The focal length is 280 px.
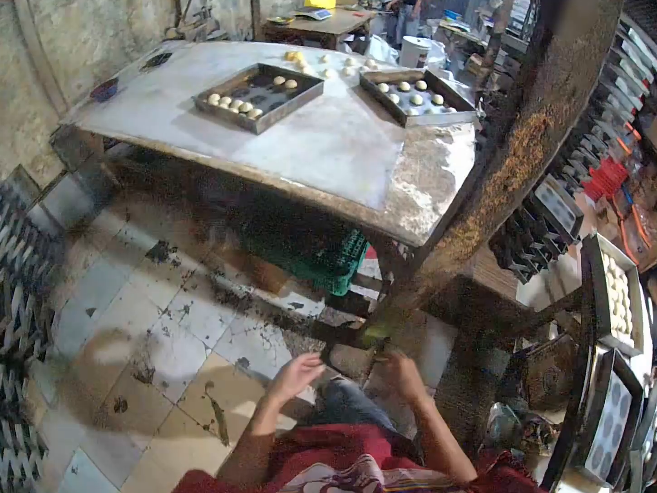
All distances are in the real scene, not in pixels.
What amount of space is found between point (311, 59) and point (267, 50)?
0.34m

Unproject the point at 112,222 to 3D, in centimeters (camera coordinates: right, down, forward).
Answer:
(-177.0, -21.3, 178.4)

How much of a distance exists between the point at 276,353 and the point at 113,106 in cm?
172.9

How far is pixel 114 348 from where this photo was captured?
126.1 centimetres

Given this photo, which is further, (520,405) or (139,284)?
(139,284)

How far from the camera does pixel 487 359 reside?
1197 millimetres

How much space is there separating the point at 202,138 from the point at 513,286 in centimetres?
207.9

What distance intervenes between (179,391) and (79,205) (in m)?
1.84

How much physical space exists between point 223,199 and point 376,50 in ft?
9.21

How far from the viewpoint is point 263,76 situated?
114.5 centimetres

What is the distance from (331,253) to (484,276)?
42.67 inches

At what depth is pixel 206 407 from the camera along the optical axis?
117.5cm

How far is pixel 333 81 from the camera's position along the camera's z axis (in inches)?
45.63

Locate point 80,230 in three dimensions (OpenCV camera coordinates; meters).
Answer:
(-2.208, -0.158, 1.757)

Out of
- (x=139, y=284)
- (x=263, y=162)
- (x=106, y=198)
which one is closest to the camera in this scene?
(x=263, y=162)

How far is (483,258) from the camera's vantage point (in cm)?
170.7

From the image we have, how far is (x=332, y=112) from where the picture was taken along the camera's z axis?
102.5 cm

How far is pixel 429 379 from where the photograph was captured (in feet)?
4.53

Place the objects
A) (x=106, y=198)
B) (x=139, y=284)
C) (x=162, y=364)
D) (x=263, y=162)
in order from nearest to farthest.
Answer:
(x=263, y=162)
(x=162, y=364)
(x=139, y=284)
(x=106, y=198)

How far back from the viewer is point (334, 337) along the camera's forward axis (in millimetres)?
1449

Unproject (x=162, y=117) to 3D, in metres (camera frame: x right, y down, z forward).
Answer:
(-0.756, -0.610, 1.026)

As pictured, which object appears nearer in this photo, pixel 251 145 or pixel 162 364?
pixel 251 145
